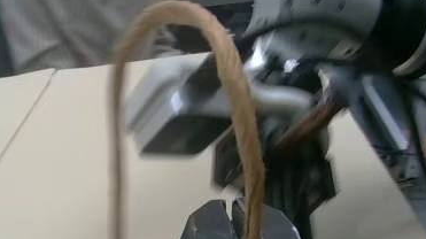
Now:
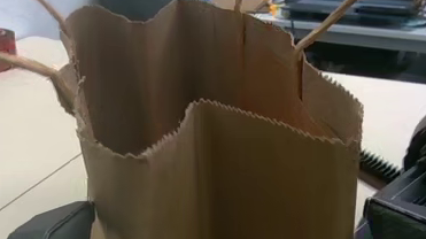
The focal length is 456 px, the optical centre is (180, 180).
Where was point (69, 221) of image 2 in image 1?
on the gripper
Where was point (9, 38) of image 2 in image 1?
out of view
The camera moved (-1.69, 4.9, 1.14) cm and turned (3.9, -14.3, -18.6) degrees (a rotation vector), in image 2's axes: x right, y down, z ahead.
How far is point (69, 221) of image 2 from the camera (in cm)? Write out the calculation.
Match in image 1: it moves with the camera, so can't triangulate
Estimated depth ~ 8.5 cm
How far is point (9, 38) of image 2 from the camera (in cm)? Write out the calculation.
Match in image 1: out of view, so can't triangulate
Estimated depth ~ 72.5 cm
